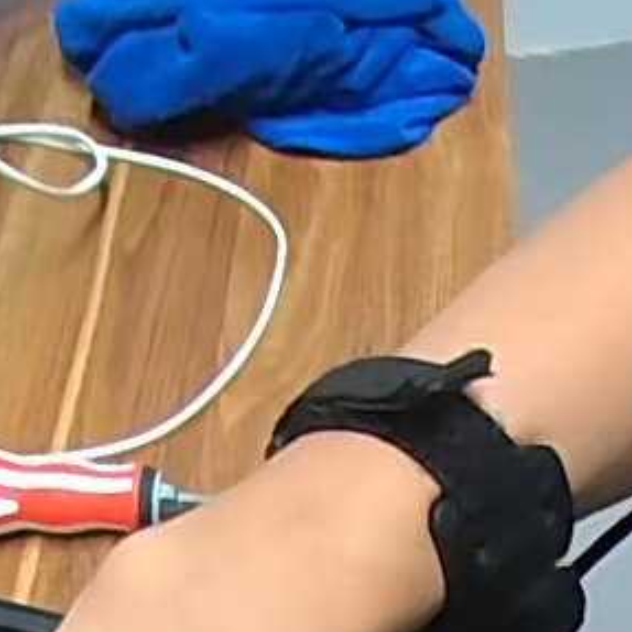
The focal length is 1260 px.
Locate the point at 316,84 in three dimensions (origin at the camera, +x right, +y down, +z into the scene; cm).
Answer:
(0.1, -10.6, 59.6)

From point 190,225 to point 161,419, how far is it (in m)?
0.124

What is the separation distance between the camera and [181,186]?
60.4 cm

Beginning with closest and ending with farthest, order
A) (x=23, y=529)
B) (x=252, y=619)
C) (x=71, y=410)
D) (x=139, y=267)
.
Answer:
(x=252, y=619) < (x=23, y=529) < (x=71, y=410) < (x=139, y=267)

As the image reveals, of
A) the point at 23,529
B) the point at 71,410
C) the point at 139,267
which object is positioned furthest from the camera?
the point at 139,267

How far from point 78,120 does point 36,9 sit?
0.129m

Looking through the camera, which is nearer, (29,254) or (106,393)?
(106,393)

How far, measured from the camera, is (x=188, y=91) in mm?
592

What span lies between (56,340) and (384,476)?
0.301 m

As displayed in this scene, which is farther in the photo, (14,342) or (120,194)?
(120,194)

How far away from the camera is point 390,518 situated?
245mm

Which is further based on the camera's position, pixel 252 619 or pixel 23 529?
pixel 23 529

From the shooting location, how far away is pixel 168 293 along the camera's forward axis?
0.548 meters

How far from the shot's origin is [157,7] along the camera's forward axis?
0.601m

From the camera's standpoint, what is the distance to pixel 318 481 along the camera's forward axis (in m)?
0.253

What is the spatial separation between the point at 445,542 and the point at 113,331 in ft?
0.990

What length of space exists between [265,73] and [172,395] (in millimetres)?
162

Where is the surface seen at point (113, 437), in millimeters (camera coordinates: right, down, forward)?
(-78, 47, 491)

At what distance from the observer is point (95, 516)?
0.442 meters

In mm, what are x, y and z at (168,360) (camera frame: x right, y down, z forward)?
(-60, 18, 522)

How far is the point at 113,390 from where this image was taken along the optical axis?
20.01 inches

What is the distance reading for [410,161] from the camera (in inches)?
23.59
